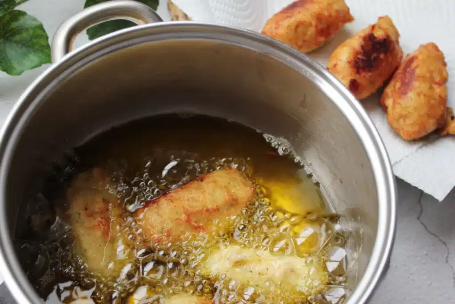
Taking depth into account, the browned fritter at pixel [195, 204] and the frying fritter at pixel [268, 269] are 0.057 metres apart.
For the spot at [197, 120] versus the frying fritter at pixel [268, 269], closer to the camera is the frying fritter at pixel [268, 269].
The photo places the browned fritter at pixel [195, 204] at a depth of 0.381 metres.
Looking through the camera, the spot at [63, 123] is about 0.400 metres away.
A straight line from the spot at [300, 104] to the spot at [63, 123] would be 0.148 metres long.
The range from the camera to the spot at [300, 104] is 0.404 metres.
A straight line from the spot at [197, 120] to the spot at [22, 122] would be 0.128 metres long.
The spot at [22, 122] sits 0.348 metres from the camera.
